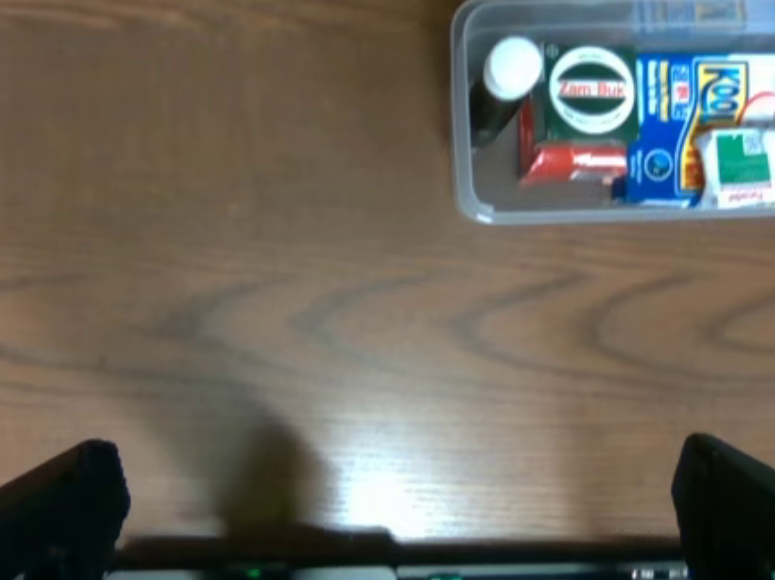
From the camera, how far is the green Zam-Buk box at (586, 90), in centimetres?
The green Zam-Buk box at (586, 90) sits about 36.9 centimetres away.
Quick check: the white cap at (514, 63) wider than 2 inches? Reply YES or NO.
NO
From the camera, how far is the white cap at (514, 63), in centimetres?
Looks like 31.8 centimetres.
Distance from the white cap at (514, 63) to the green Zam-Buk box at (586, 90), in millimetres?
77 millimetres or so.
